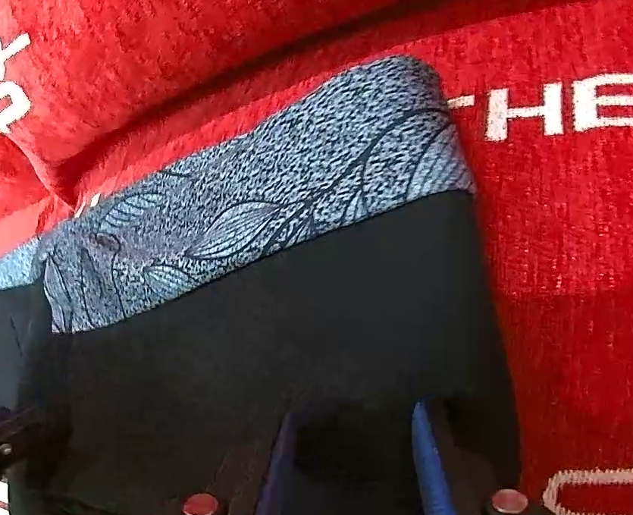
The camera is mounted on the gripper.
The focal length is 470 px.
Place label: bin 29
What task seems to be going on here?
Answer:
A gripper seems to be handling or folding a piece of clothing.
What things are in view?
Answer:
Black garment, red fabric with white lettering, gripper fingers
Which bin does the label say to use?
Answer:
The label says to use bin 29.
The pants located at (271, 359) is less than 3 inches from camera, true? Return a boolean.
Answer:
false
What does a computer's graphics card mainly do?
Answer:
It produces the images that are shown on the screen.
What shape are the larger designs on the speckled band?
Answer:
Leaf shapes
